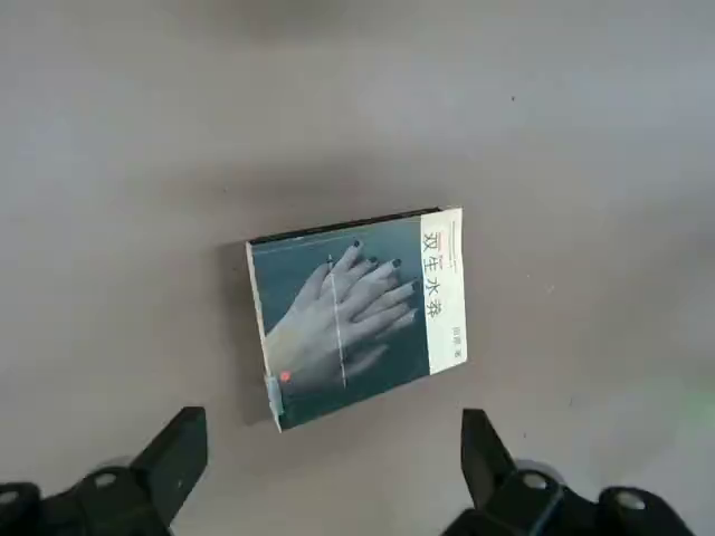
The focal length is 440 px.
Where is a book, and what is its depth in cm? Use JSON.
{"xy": [359, 300], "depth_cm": 38.7}
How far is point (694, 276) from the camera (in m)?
0.638
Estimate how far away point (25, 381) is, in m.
0.311
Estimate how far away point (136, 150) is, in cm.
31.0
